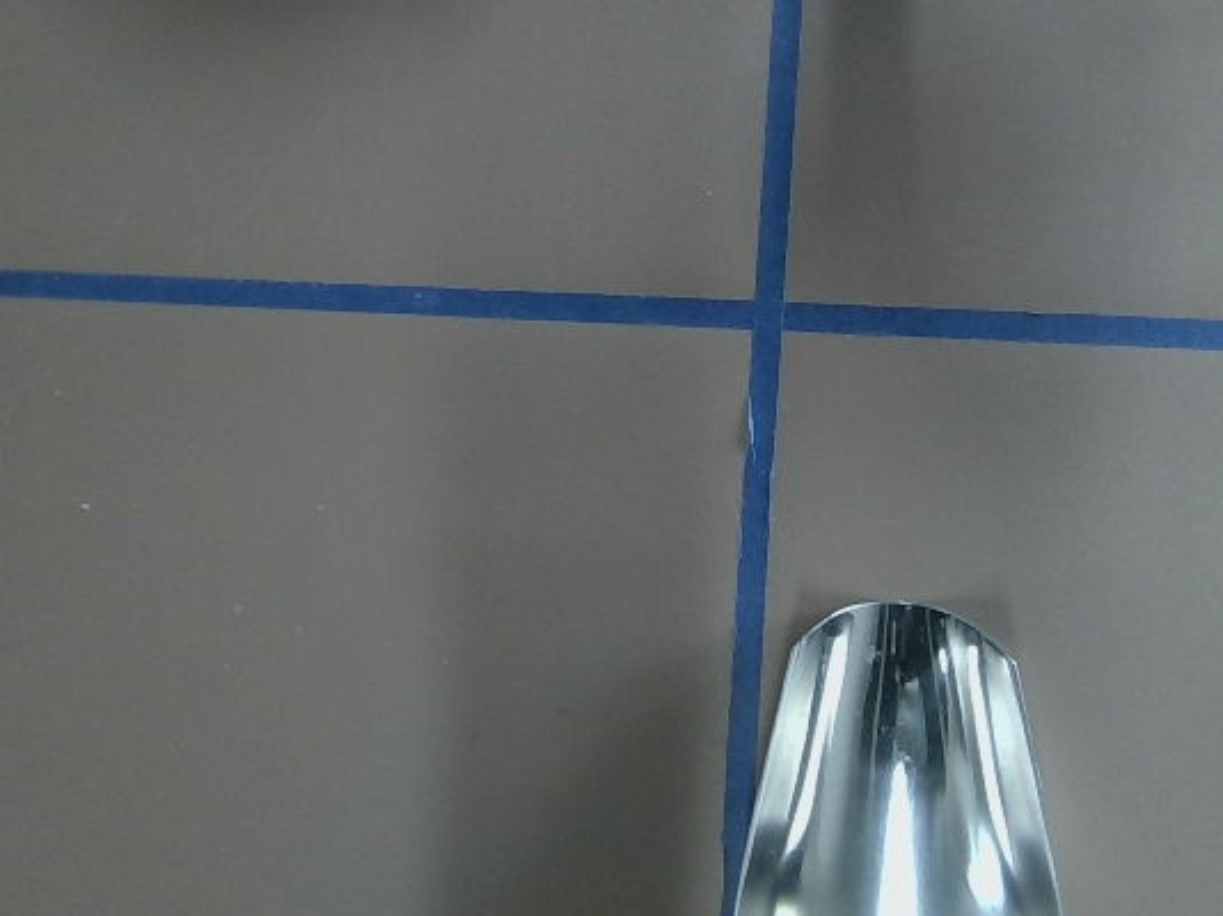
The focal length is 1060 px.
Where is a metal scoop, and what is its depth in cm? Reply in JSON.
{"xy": [905, 795], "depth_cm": 32.6}
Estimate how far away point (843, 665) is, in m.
0.338
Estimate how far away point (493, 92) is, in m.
0.370
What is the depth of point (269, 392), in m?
0.374
